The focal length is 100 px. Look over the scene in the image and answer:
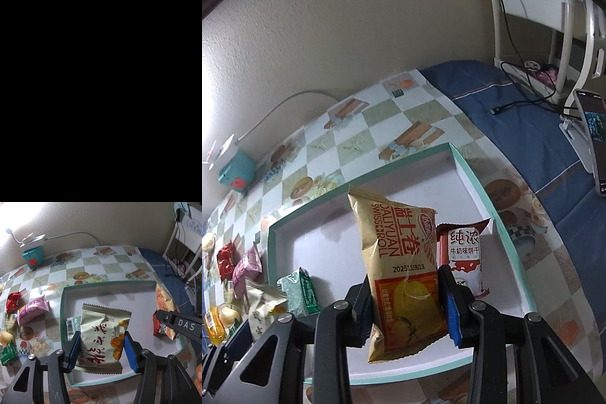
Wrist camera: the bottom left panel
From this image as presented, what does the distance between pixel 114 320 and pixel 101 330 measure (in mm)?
21

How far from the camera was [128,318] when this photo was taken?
0.118 meters

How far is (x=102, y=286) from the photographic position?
261 mm

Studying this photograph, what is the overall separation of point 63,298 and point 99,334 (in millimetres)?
163

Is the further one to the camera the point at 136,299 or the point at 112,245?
the point at 112,245

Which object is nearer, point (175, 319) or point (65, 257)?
point (175, 319)

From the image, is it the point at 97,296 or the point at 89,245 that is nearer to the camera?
the point at 97,296

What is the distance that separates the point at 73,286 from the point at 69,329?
4.41 inches

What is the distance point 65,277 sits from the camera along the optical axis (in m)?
0.295

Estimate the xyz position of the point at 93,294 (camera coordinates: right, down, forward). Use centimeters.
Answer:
(-2.0, -2.2, 26.1)

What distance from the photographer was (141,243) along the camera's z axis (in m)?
0.442

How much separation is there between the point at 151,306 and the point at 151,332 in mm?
81

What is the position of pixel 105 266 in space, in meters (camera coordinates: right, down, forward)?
(0.015, -0.132, 0.333)

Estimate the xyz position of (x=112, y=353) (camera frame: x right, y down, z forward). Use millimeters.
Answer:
(12, 54, 93)

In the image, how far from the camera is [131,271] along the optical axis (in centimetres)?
32.8

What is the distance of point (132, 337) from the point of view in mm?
205

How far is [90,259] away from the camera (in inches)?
14.01

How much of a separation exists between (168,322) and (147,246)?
0.561 m

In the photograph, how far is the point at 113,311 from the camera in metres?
0.121

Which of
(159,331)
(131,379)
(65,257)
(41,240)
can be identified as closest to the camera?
(131,379)

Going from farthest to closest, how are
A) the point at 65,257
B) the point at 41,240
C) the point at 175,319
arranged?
the point at 65,257, the point at 41,240, the point at 175,319

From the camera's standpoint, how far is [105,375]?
0.159 meters

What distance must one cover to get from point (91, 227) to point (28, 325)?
0.436m
